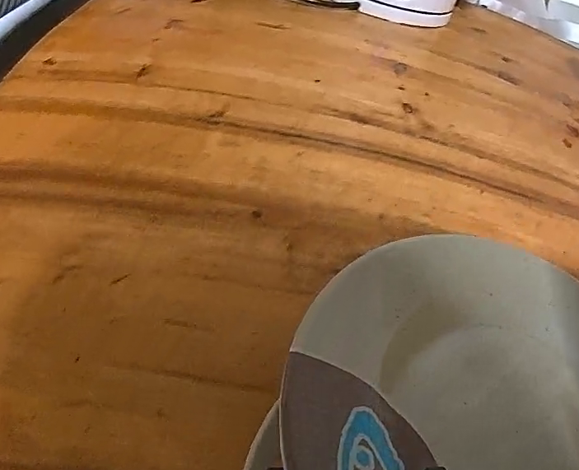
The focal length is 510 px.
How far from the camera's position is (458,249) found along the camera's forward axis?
16.1cm

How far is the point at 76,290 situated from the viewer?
194 mm

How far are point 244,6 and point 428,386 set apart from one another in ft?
1.259

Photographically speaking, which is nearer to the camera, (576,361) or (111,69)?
(576,361)

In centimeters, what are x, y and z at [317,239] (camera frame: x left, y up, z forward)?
(-1.3, -0.2, 23.3)

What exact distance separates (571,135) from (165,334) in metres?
0.362

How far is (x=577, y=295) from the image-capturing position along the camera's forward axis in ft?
0.528

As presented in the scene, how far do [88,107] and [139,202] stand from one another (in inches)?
3.70

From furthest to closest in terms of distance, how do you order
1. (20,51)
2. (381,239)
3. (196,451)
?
(20,51) → (381,239) → (196,451)

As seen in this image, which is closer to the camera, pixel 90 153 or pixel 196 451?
pixel 196 451

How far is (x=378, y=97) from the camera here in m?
0.337

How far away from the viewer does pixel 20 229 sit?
213 millimetres

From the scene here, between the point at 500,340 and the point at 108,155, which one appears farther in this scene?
the point at 108,155

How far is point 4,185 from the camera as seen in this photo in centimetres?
23.0

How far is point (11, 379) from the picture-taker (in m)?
0.164

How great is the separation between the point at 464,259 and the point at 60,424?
15.0 cm

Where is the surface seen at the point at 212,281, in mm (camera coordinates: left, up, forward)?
(32, -18, 208)

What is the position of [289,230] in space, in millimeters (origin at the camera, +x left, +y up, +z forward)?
(0, 2, 235)

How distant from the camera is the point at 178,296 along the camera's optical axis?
0.655ft

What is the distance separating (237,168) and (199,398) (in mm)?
127

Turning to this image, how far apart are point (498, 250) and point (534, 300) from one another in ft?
0.070

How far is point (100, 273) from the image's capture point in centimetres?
20.2

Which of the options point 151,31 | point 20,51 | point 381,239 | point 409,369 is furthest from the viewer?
point 20,51
